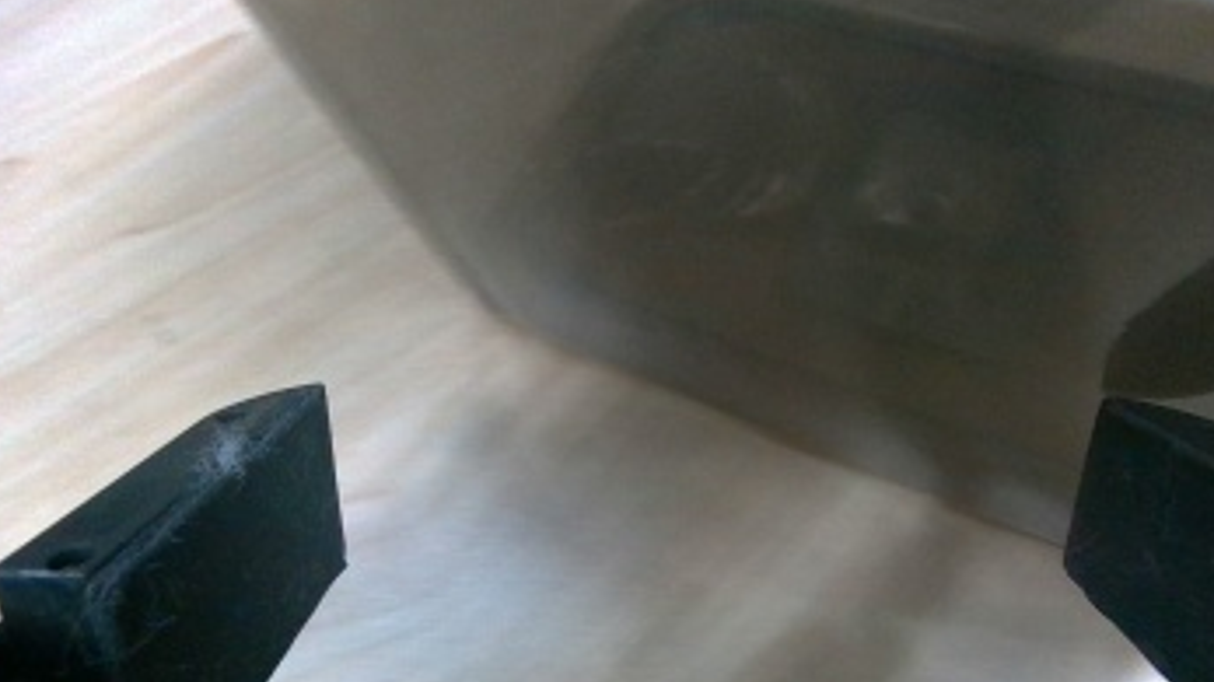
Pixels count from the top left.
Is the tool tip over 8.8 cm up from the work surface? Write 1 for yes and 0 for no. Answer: 0.
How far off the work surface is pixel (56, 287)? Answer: 0.0 cm.
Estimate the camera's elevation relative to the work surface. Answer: 14.8 cm.
